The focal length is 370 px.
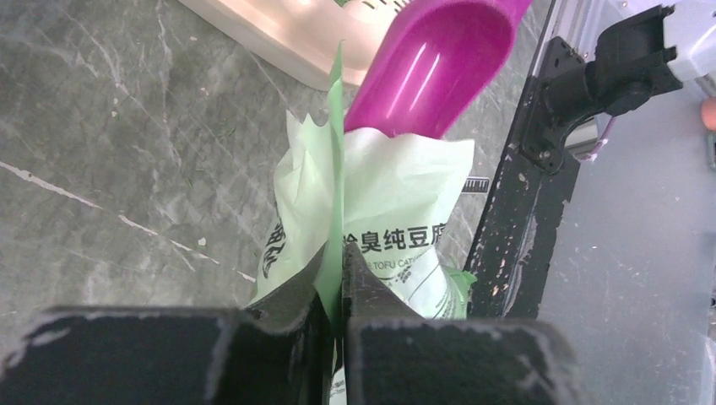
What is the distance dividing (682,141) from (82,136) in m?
0.86

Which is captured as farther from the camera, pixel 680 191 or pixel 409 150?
pixel 680 191

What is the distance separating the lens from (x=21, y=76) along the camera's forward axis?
26.3cm

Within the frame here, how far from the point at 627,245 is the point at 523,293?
9.03 inches

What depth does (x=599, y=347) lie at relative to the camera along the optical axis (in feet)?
1.57

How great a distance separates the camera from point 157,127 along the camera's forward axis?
0.29 metres

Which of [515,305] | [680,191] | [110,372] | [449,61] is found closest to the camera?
[110,372]

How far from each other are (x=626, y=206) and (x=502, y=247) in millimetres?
261

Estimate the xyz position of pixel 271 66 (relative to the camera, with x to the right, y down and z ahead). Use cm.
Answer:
(-8.1, -13.1, 34.2)

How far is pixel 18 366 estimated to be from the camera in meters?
0.03

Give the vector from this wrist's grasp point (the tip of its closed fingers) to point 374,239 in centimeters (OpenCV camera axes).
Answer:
(1.5, 0.1, 4.9)

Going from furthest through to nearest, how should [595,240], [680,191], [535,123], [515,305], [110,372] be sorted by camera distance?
[680,191] > [595,240] > [535,123] > [515,305] > [110,372]

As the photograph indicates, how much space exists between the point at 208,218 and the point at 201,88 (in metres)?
0.11

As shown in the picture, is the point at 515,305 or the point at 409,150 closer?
the point at 409,150

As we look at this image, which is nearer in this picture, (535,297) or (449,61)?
(449,61)

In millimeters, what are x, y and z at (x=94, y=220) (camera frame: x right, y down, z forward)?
(-196, 12, 270)

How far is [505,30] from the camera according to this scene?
0.536 feet

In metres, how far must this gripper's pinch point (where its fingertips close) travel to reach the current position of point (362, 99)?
0.08

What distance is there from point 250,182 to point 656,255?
61.6 cm

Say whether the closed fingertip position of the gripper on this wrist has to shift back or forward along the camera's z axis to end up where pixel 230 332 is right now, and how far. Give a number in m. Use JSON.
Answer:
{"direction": "back", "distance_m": 0.116}

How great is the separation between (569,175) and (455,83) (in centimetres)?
38.7

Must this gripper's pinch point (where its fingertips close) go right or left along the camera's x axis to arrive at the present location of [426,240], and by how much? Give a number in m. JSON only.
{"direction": "right", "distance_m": 0.043}

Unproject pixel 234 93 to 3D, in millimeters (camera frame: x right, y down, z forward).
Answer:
(-110, -100, 324)

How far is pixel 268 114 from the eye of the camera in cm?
33.5

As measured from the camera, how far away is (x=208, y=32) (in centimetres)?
32.2

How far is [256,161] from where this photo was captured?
32.6 centimetres

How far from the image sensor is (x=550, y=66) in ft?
1.63
